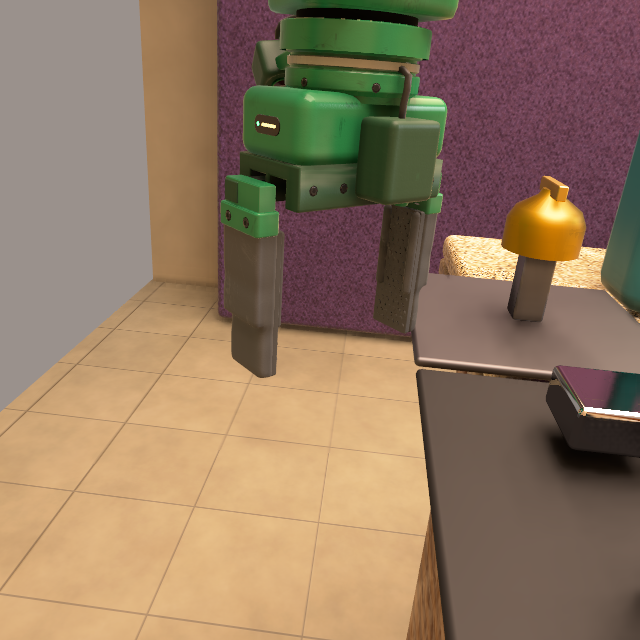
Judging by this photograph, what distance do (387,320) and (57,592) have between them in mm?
1222

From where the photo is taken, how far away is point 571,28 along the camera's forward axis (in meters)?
1.99

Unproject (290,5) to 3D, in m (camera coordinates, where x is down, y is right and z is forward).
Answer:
(-0.135, -0.013, 0.244)

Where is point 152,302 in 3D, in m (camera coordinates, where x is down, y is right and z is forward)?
(-0.085, -0.809, 2.746)

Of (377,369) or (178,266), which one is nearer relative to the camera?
(377,369)

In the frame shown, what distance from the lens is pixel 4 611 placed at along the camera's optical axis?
1.18 metres

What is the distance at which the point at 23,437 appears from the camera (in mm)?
1718

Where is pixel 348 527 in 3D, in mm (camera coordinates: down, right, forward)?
(536, 74, 1470)

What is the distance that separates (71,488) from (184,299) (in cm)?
139.3

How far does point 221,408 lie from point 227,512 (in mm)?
502

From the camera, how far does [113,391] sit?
1.99m

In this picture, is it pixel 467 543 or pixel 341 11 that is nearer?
pixel 467 543

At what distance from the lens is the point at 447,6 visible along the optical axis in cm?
23.8

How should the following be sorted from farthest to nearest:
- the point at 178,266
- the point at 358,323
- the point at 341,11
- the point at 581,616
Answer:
the point at 178,266 > the point at 358,323 > the point at 341,11 > the point at 581,616

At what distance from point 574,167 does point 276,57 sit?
84.13 inches

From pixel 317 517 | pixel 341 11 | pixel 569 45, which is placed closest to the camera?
pixel 341 11

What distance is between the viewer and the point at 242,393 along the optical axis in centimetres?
203.7

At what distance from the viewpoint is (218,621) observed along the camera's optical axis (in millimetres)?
1195

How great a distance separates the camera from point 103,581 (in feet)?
4.16

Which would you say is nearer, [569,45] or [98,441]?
[98,441]

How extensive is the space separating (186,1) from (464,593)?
280.2 cm

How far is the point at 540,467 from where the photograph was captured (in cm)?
23.3

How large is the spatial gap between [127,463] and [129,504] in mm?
175
